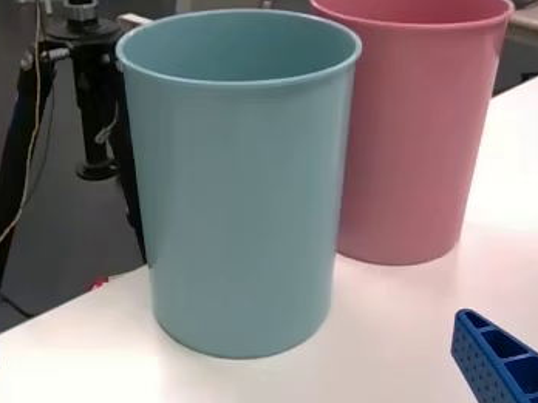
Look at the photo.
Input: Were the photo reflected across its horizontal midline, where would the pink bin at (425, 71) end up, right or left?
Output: Right.
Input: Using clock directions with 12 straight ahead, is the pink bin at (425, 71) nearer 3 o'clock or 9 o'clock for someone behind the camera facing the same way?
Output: 3 o'clock.
